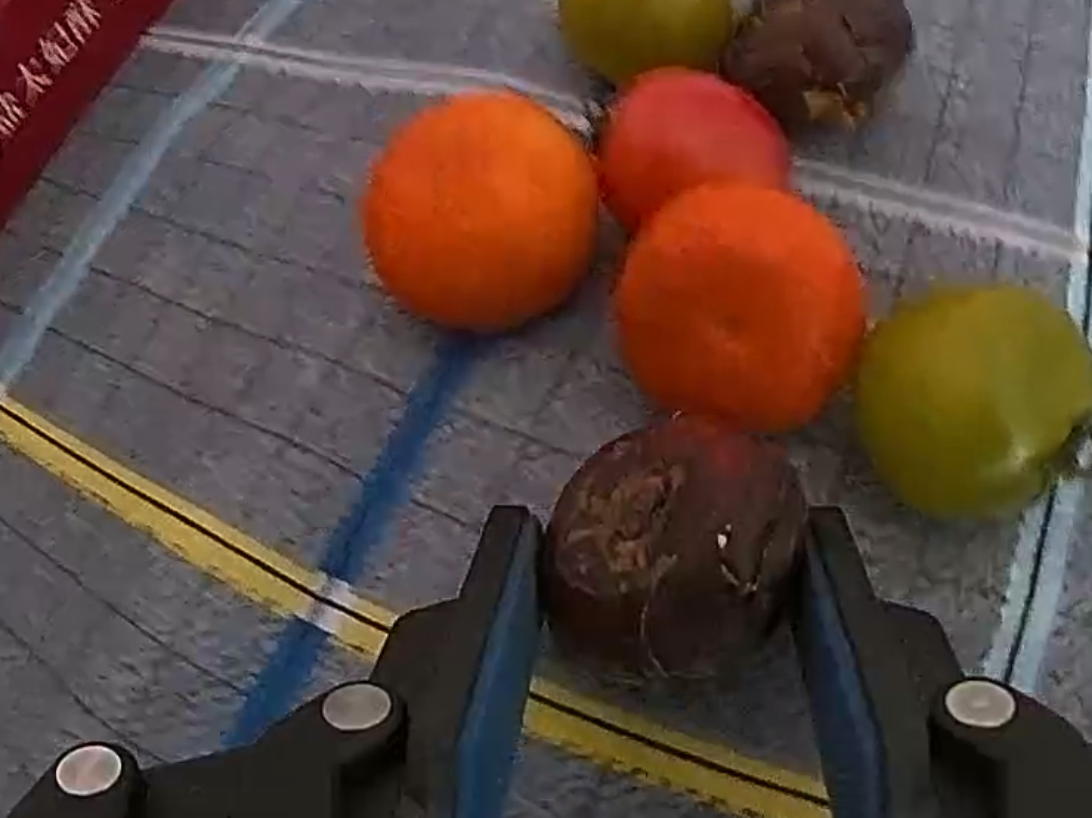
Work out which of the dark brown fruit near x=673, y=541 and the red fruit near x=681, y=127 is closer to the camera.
dark brown fruit
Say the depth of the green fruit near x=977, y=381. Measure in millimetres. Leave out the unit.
115
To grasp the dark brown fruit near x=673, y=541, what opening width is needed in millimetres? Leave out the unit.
29
